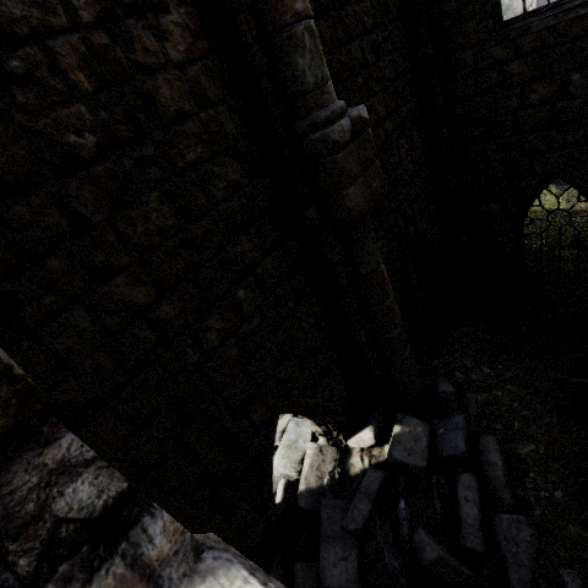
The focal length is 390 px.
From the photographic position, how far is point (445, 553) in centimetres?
499

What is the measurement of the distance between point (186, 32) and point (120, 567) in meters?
4.62

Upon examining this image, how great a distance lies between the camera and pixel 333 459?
666 cm

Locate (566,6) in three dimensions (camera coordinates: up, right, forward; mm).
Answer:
(4904, 4632, 6793)

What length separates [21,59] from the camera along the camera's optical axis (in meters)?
2.93

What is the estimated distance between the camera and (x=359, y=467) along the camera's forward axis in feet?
21.4

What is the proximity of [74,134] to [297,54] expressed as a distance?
108 inches

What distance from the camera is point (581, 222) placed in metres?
13.0

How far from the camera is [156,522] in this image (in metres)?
1.22

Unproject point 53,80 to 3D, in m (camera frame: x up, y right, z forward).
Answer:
(1.74, -1.97, 3.11)

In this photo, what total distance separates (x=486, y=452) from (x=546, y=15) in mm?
7535

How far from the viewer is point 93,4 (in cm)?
332

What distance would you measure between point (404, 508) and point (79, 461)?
5635 millimetres

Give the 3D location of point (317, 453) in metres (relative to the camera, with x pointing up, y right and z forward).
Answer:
(-2.72, 0.39, 6.73)

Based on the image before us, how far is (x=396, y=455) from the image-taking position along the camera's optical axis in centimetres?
619

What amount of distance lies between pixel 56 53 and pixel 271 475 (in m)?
5.36

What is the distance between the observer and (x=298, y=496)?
6.20 m

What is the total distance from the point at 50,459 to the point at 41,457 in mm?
36
